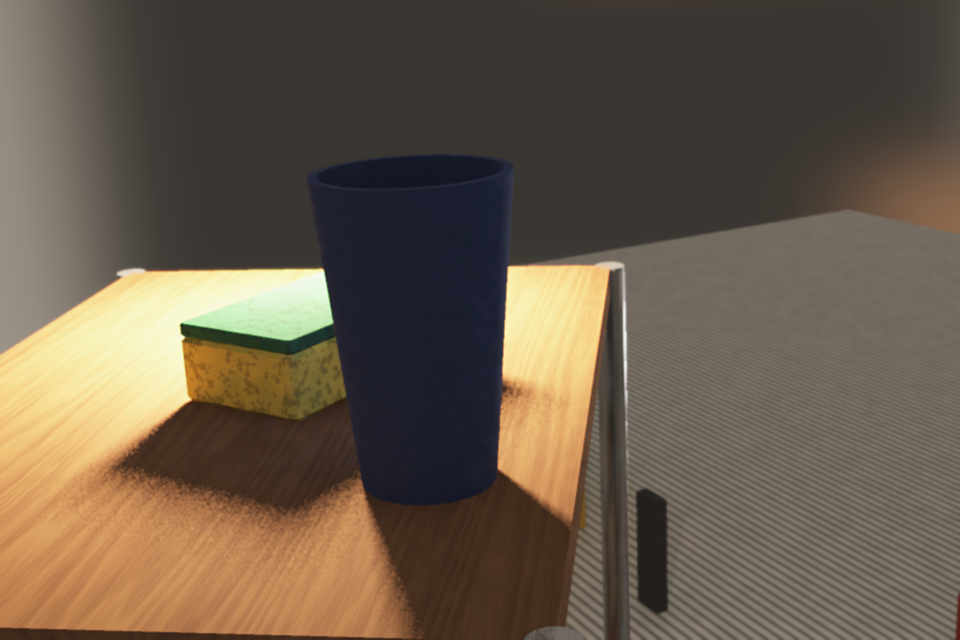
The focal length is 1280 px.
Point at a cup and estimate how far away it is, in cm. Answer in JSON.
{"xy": [419, 315], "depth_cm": 39.5}
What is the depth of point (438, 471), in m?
0.416
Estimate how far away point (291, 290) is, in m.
0.562
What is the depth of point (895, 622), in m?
2.769
